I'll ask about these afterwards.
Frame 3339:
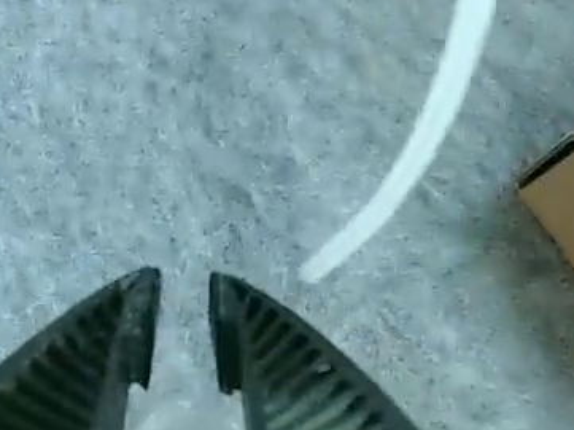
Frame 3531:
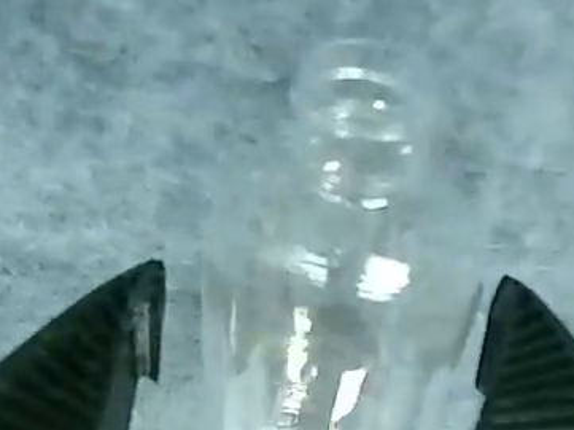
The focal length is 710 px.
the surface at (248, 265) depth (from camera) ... 0.134 meters
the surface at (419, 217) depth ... 0.126 meters
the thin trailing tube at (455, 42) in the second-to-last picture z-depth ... 0.255 meters
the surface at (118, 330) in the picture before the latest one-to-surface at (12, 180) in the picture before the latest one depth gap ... 0.103 meters
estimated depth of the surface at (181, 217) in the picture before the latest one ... 0.221 meters
